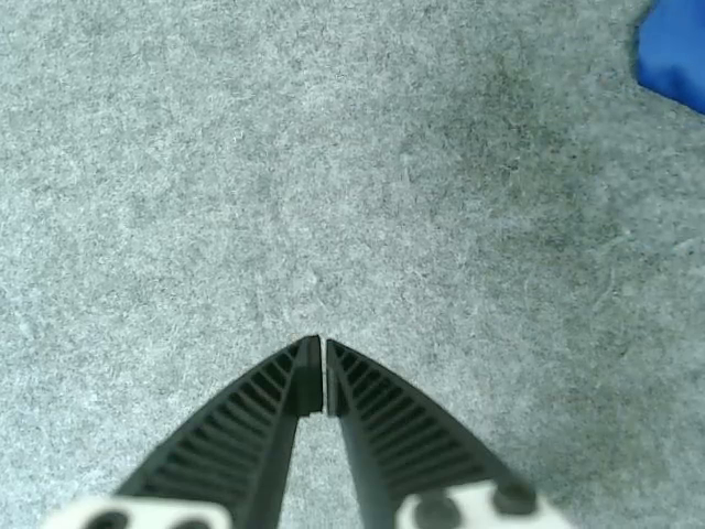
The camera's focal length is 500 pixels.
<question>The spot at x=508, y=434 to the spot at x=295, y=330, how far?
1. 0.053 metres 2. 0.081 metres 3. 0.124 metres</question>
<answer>3.</answer>
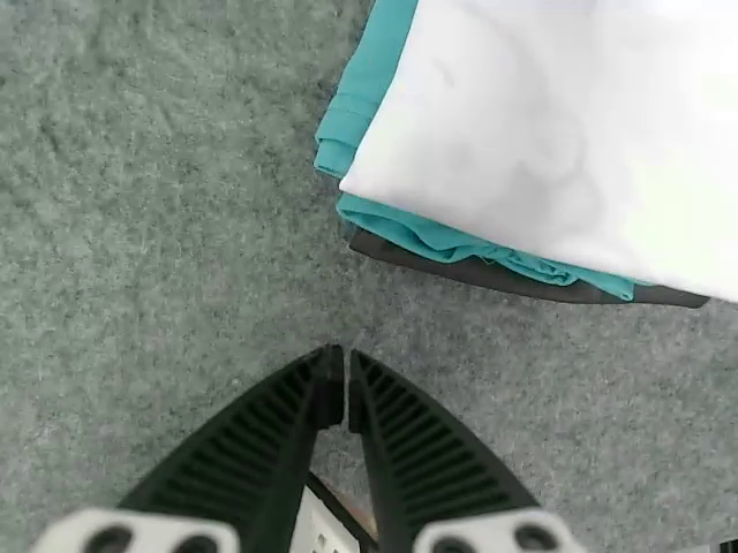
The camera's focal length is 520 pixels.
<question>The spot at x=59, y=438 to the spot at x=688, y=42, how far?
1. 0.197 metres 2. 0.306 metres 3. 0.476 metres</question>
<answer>2.</answer>
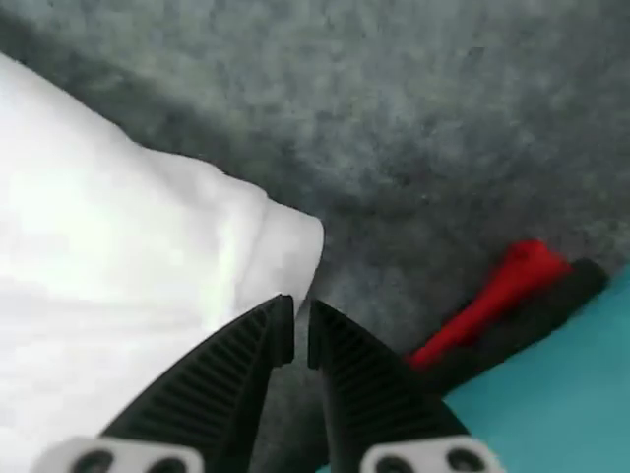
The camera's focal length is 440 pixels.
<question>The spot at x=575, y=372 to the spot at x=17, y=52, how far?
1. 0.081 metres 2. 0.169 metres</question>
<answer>2.</answer>
